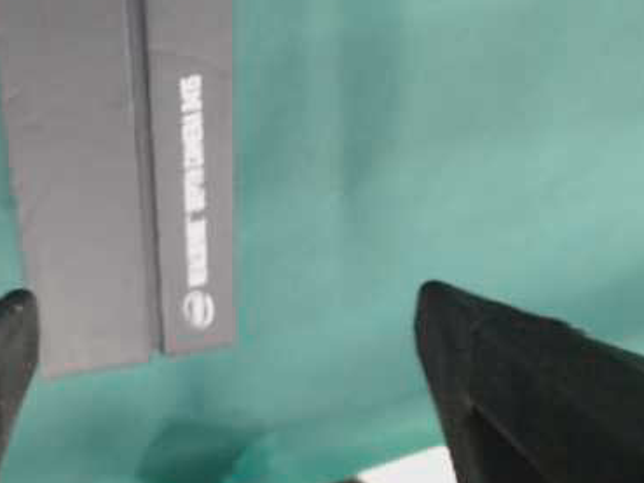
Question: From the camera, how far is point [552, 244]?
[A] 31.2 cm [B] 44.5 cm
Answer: [B] 44.5 cm

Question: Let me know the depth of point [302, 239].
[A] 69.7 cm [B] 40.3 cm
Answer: [B] 40.3 cm

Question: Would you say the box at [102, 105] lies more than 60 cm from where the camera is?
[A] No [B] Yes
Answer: [A] No

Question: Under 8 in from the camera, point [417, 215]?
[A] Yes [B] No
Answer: [B] No

